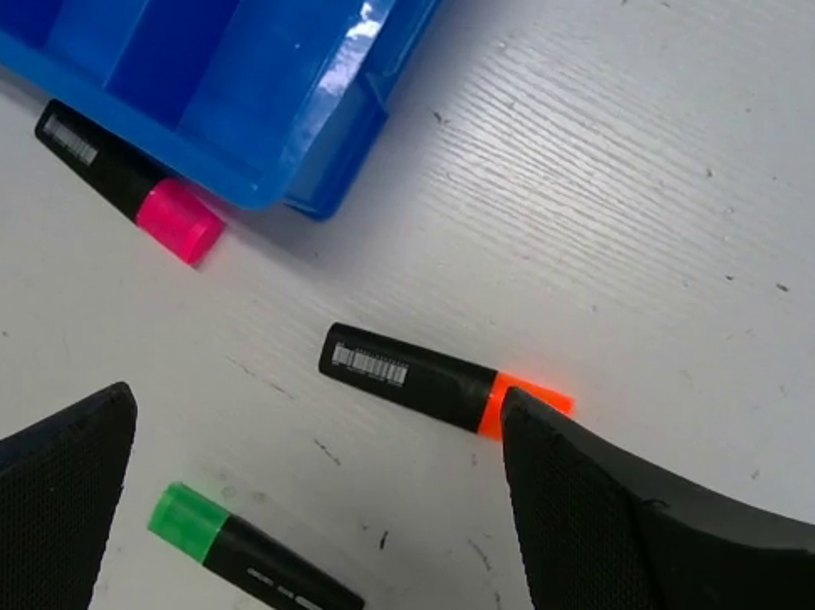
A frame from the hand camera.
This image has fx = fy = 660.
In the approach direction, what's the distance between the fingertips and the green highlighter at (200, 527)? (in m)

Approximately 0.035 meters.

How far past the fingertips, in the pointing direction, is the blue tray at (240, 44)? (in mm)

Approximately 201 millimeters.

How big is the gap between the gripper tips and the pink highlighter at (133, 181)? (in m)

Approximately 0.191 meters.

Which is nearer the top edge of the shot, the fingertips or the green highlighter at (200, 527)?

The fingertips.

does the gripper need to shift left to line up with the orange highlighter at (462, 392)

No.

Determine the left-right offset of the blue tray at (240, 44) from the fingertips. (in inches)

1.6 inches left.

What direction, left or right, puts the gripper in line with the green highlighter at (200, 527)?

Left.

